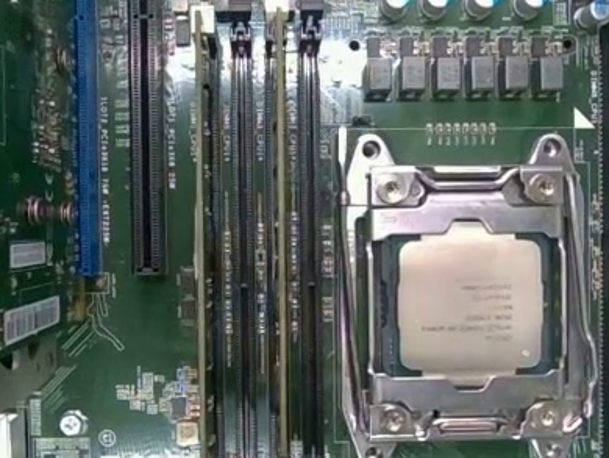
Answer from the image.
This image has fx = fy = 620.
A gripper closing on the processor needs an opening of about 44 mm.
